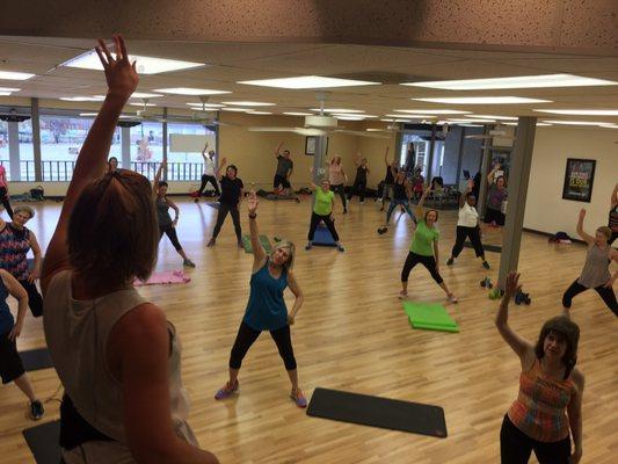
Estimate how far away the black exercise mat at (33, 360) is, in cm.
464.5
